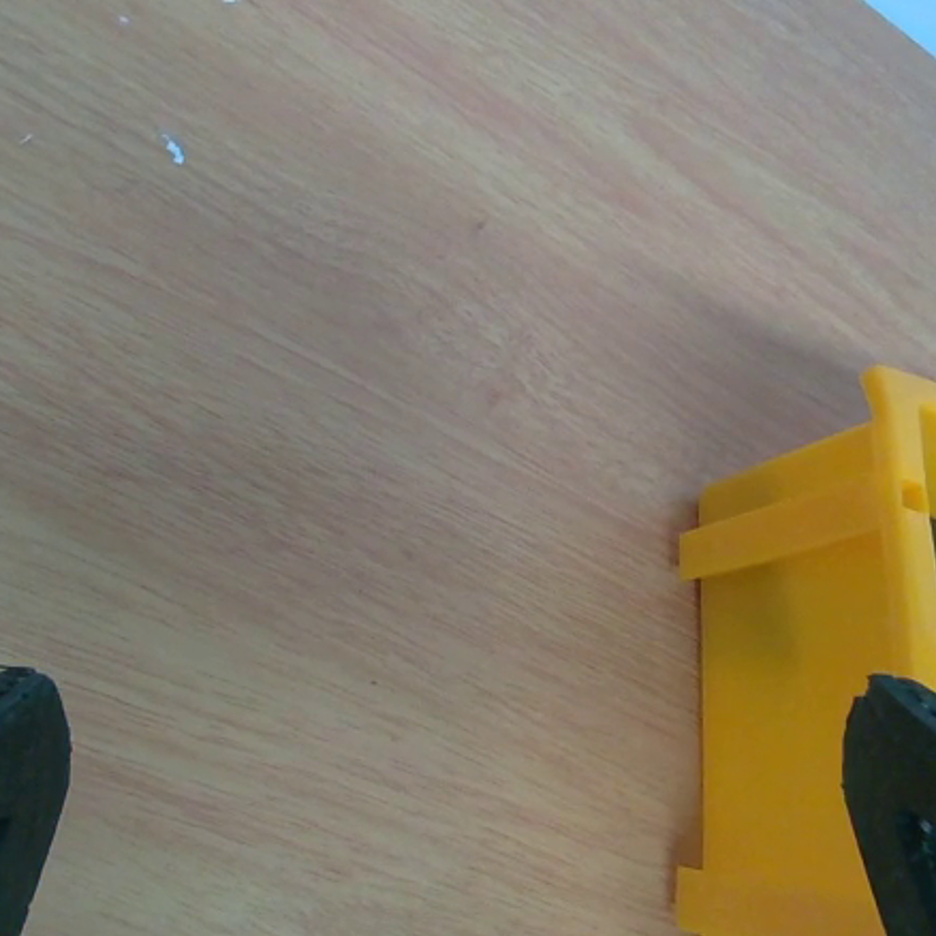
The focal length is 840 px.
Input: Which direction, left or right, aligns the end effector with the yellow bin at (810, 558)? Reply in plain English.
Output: For alignment with the yellow bin at (810, 558), the direction of travel is right.
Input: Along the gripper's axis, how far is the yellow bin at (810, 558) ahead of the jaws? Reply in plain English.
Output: The gripper's remaining advance to be level with the yellow bin at (810, 558) is 102 mm.
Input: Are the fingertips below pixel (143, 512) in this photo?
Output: Yes.
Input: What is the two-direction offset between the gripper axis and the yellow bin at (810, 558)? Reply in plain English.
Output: The alignment correction needed for the yellow bin at (810, 558) in the gripper's own frame is 87 mm to the right and 47 mm down.
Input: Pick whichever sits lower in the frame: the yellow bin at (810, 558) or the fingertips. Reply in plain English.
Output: The fingertips are lower in the frame.
